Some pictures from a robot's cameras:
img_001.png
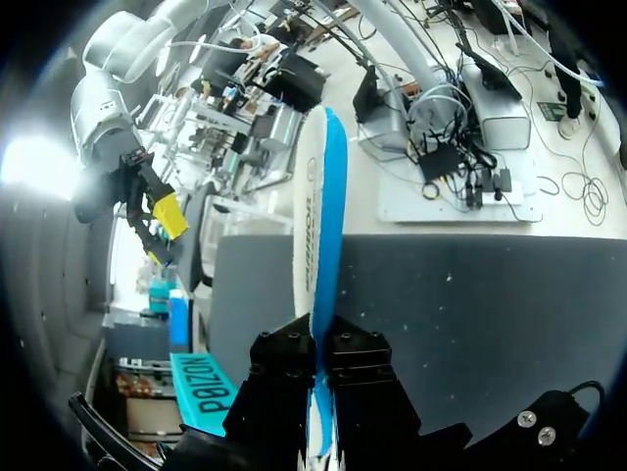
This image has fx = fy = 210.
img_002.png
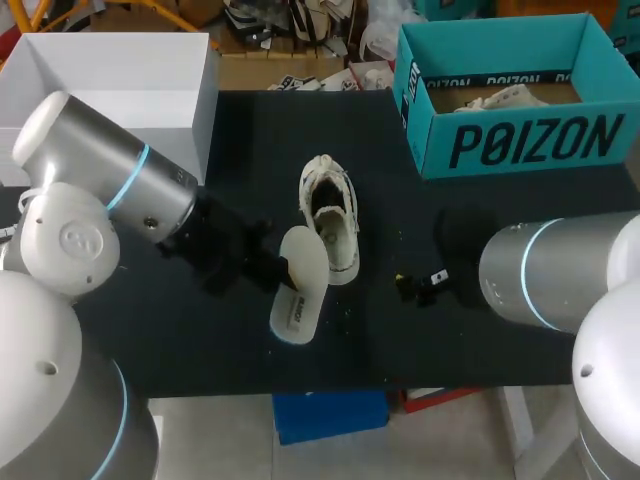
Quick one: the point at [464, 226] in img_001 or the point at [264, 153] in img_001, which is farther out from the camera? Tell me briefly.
The point at [264, 153] in img_001, by depth.

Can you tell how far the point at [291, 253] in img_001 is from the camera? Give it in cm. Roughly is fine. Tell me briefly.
It's roughly 34cm from the lens.

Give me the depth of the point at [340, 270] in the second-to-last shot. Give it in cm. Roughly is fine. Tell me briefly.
26cm.

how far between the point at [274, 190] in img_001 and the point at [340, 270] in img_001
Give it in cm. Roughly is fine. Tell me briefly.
Looks like 180cm.

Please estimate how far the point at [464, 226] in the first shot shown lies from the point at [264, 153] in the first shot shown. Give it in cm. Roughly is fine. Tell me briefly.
Best guess: 206cm.

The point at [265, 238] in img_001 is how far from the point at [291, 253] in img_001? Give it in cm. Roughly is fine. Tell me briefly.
My estimate is 10cm.

